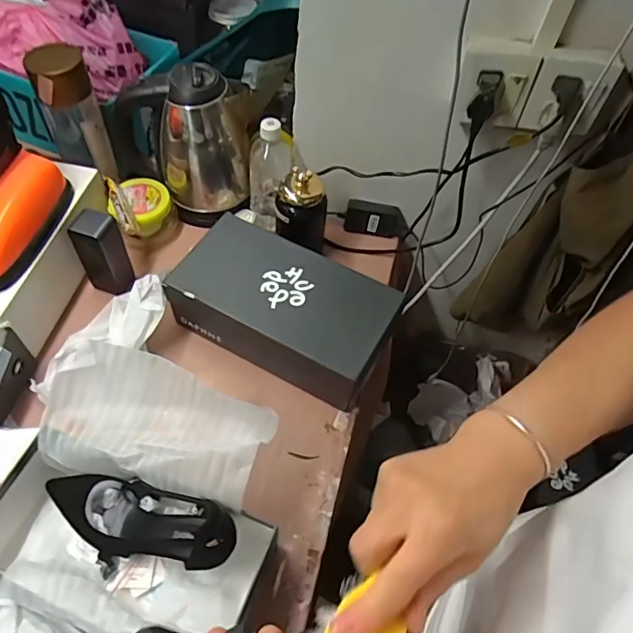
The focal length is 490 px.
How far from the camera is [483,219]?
0.744 m

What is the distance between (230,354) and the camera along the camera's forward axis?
715 mm

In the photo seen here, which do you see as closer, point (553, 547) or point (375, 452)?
point (553, 547)

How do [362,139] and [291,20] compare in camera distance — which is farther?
[362,139]

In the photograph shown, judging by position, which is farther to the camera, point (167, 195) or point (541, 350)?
point (541, 350)

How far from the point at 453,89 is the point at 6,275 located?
0.608 meters

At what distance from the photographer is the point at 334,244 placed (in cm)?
85.3

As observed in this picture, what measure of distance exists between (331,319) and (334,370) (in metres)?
0.072

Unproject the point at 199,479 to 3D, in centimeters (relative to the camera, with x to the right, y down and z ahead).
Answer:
(-12.5, 17.4, 50.3)

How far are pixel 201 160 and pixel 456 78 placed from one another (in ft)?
1.298

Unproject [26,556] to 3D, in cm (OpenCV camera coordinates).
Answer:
(-32.6, 27.0, 51.0)

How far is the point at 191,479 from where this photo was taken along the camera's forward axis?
0.502 meters

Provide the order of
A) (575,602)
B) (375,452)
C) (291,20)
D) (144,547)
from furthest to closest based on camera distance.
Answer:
1. (375,452)
2. (291,20)
3. (144,547)
4. (575,602)

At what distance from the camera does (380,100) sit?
0.701 m

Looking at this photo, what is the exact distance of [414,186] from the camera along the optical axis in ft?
2.539

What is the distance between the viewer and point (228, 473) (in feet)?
1.661

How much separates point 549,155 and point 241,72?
0.468m

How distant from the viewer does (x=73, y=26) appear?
0.808m

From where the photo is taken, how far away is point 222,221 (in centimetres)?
70.6

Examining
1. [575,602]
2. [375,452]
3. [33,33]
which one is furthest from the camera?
[375,452]

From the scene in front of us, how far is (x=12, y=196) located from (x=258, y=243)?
32.7 centimetres

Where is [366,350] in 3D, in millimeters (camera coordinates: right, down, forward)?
(60, 44, 615)
